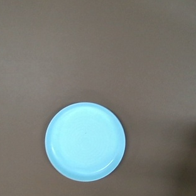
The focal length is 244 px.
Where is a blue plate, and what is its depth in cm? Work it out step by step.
Position in the image: (85, 141)
Opposite edges: (57, 113), (113, 170)
Span in pixels = √((113 - 57)² + (170 - 113)²) = 80 px
Physical span ≈ 18.6 cm
Distance from the camera = focal length · physical span / span in pixels = 244 · 18.6 / 80 = 56.7 cm
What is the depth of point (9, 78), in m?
0.58
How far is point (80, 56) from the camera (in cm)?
55.8
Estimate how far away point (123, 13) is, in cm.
53.8
